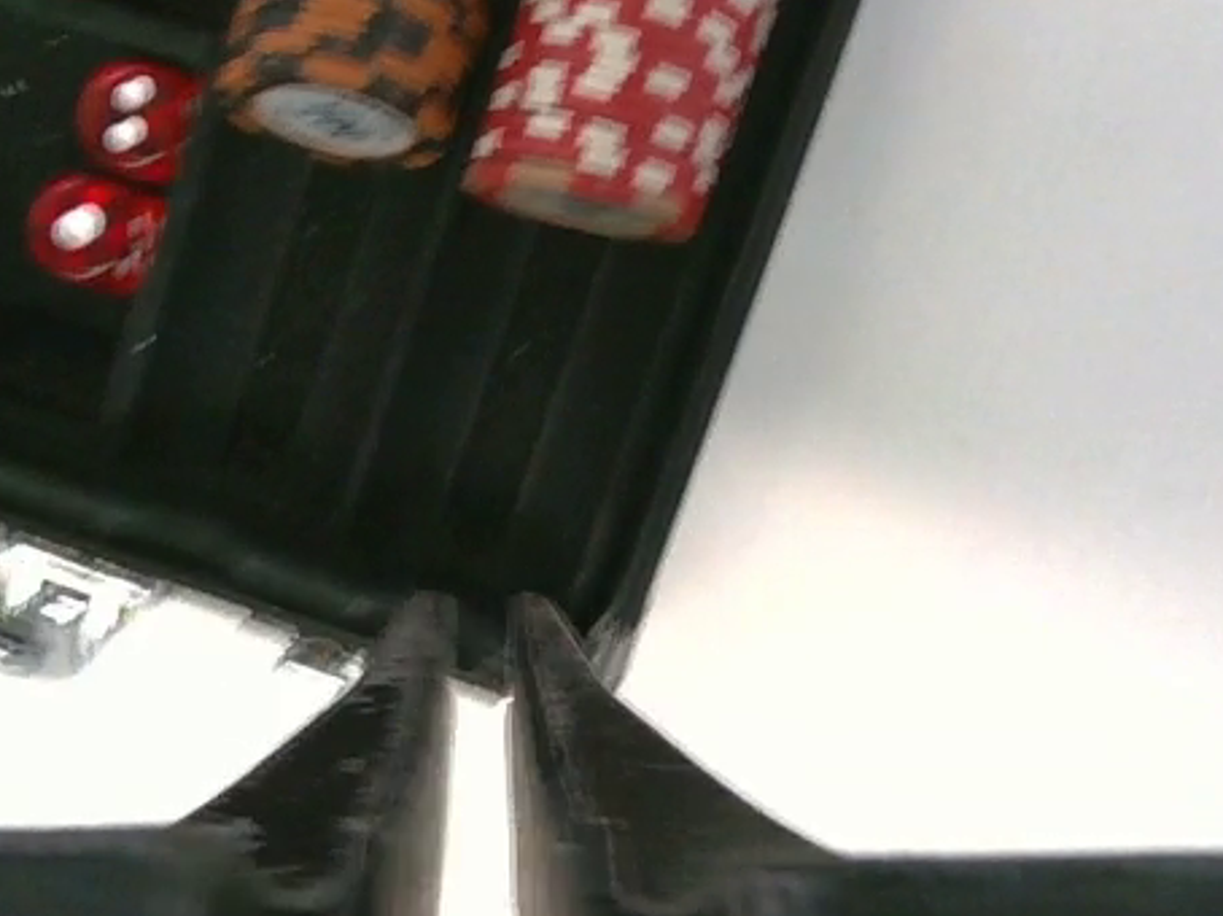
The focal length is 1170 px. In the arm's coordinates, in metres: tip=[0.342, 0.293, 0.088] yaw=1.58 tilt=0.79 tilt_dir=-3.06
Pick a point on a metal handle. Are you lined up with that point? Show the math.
Metal handle: pixel (65, 602)
Going straight down, the gripper lands at: (506, 533)
Offset right in the picture ~ -0.080 m
Offset up in the picture ~ -0.012 m
Picture right, in the arm's axes = (cos(yaw), sin(yaw)) = (cos(1.58), sin(1.58)) = (-0.009, 1.000)
Picture up, in the arm's axes = (-sin(yaw), cos(yaw)) = (-1.000, -0.009)
Move = offset right * picture right + offset up * picture up = -0.080 * (-0.009, 1.000) + (-0.012) * (-1.000, -0.009) = (0.013, -0.080) m
Goal = tip + move = (0.342, 0.293) + (0.013, -0.080) = (0.355, 0.213) m
Length of the move = sqrt(0.013**2 + (-0.080)**2) = 0.081 m
Lined up (within 0.02 m)? 0.081 >= 0.02, so no
